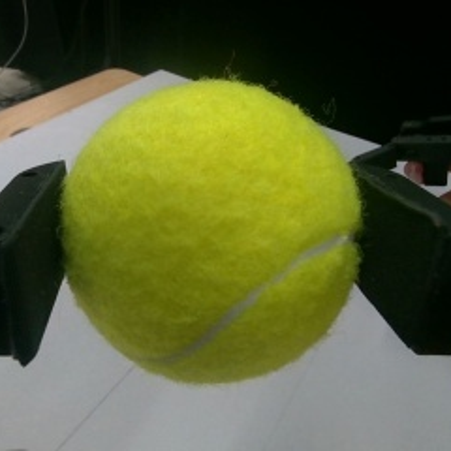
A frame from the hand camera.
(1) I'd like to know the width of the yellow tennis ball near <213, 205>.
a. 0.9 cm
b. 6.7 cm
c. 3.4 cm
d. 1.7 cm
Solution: b
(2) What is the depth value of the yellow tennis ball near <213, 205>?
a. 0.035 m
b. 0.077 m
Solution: b
